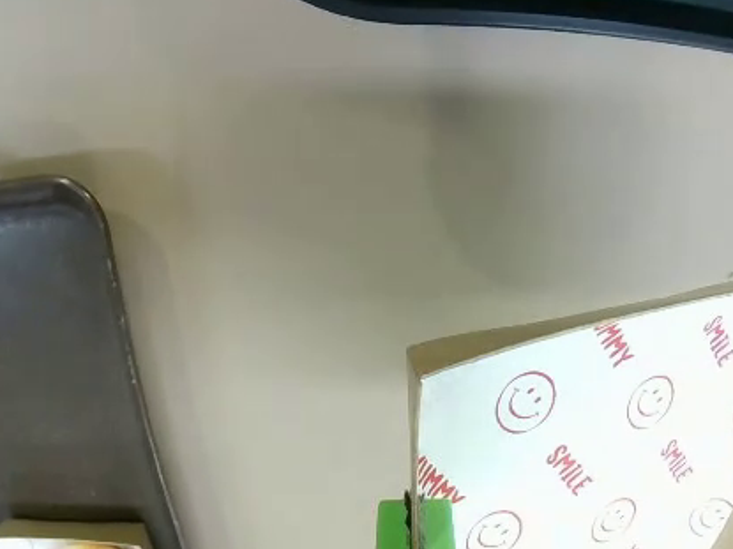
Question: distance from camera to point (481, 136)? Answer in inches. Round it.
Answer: roughly 12 in

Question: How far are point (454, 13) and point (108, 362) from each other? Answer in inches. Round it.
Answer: roughly 10 in

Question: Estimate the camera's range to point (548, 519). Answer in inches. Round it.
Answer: roughly 6 in

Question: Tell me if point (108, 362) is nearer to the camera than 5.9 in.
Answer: nope

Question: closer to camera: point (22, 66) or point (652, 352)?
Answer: point (652, 352)

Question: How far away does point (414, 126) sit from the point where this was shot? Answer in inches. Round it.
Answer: roughly 12 in

